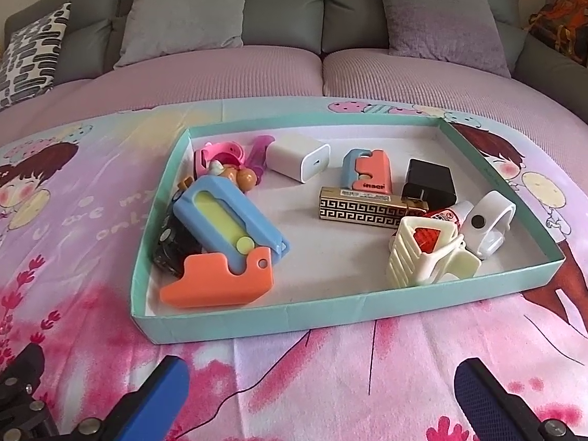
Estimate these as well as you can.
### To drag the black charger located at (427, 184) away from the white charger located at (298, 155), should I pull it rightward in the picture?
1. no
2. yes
2

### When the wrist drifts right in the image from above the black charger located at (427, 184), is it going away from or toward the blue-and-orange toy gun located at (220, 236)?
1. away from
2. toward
1

